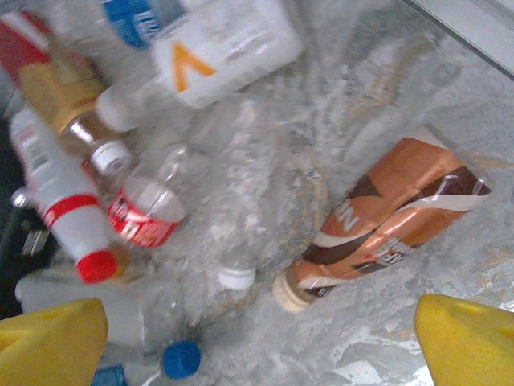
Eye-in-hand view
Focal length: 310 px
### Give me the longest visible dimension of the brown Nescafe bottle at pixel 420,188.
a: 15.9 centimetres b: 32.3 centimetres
a

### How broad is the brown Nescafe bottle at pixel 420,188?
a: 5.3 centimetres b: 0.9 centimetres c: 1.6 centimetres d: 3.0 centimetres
a

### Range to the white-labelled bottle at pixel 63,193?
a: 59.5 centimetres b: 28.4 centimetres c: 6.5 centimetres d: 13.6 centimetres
b

